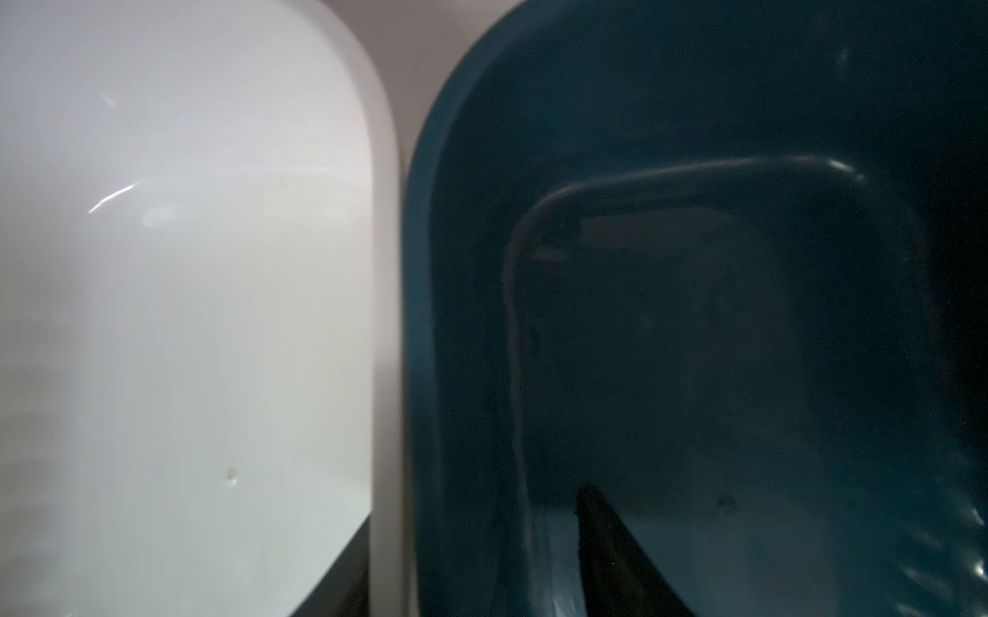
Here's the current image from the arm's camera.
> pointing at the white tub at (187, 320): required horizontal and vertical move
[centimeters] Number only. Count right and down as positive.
-10, -3
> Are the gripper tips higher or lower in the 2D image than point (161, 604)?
higher
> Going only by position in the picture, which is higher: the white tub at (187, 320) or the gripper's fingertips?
the white tub at (187, 320)
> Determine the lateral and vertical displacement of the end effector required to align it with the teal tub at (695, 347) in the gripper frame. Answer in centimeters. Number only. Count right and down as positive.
7, -2
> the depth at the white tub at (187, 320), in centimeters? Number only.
12
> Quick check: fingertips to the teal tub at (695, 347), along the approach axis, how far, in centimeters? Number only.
4
